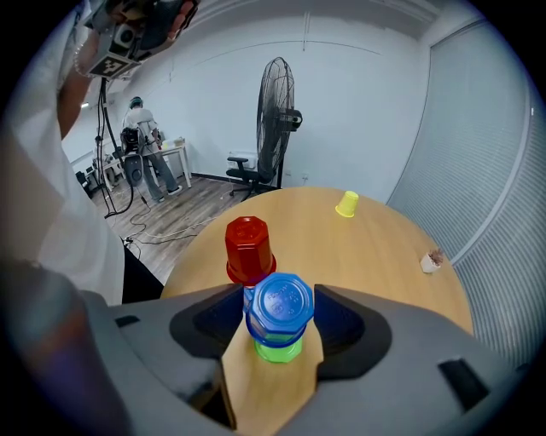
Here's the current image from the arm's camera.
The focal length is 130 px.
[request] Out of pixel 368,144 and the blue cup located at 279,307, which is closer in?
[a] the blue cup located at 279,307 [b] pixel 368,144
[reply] [a] the blue cup located at 279,307
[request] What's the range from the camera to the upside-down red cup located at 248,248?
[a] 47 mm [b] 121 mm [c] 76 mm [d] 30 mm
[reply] [b] 121 mm
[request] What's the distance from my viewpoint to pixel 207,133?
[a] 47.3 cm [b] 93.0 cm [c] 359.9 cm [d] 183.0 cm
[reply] [d] 183.0 cm
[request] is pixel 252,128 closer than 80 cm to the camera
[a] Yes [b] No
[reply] [b] No
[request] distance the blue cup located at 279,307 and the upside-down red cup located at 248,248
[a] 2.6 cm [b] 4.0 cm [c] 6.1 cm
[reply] [c] 6.1 cm
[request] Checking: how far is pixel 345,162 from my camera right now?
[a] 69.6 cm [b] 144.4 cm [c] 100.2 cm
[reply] [b] 144.4 cm
